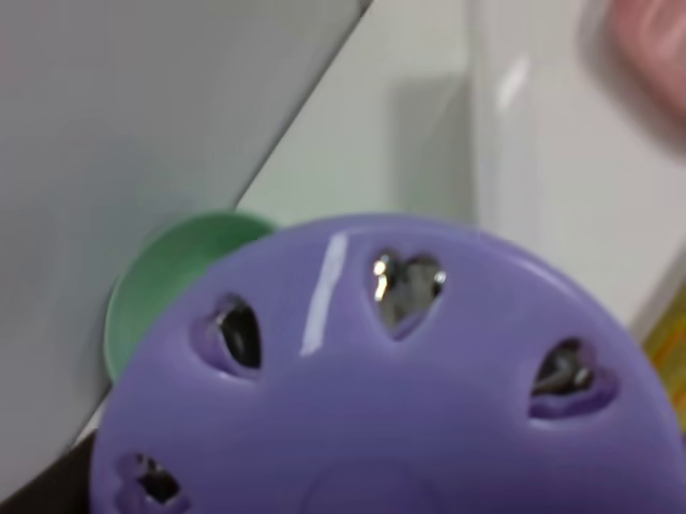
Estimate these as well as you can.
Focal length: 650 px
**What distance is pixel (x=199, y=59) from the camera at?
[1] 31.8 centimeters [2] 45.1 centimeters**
1

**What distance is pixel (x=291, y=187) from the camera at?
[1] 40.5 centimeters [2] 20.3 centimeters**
1

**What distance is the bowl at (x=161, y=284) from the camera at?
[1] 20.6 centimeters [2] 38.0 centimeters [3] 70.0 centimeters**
2

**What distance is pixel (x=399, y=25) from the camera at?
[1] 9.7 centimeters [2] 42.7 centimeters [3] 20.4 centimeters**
2

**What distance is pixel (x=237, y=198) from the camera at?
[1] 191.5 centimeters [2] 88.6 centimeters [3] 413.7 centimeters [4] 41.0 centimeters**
4

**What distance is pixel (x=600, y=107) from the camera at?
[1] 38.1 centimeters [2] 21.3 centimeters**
1

